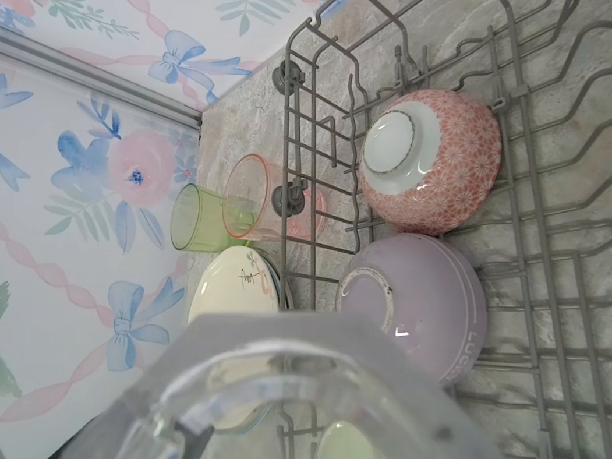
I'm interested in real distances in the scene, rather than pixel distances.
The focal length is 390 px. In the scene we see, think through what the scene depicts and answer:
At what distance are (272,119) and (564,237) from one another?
15.43 inches

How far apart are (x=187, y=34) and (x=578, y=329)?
581 mm

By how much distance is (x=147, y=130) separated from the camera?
0.74m

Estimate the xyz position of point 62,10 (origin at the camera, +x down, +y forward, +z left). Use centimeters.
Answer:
(-29.6, 54.0, 35.2)

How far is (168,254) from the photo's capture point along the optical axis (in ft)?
2.41

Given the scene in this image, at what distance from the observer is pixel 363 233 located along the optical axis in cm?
39.5

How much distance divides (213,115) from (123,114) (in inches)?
6.95

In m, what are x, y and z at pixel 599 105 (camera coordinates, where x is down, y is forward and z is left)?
(-0.074, 0.265, -0.187)

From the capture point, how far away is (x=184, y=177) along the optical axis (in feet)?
2.56

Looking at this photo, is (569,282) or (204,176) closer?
(569,282)

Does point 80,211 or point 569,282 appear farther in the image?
point 80,211

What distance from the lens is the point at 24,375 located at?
54.9cm

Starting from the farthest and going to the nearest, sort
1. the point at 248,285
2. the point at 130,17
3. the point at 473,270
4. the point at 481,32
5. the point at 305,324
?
the point at 130,17, the point at 248,285, the point at 481,32, the point at 473,270, the point at 305,324

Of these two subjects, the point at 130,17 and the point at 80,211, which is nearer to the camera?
the point at 130,17

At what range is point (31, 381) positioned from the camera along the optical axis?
554 millimetres

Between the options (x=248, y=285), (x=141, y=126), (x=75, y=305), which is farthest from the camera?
(x=141, y=126)

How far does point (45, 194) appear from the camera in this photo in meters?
0.60

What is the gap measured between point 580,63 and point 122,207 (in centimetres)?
66.5

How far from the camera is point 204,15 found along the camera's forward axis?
544 mm

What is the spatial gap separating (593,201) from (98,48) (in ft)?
2.22

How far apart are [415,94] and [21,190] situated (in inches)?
23.41

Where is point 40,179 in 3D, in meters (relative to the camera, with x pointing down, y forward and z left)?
(-0.075, 0.603, 0.429)

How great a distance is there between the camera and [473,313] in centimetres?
26.9
